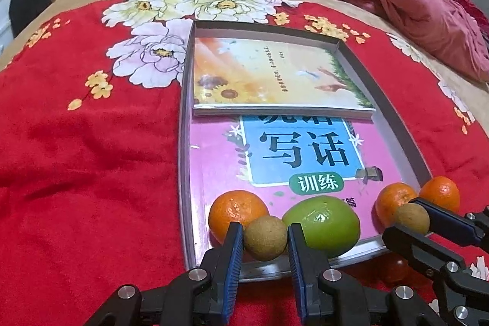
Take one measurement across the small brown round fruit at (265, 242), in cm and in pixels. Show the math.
True size ≈ 2.4 cm
Edge pixels: (265, 215), (265, 261)
Apparent size = 261 - 215 = 46 px
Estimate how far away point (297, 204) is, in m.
0.147
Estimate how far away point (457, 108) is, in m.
0.344
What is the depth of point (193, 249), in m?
0.137
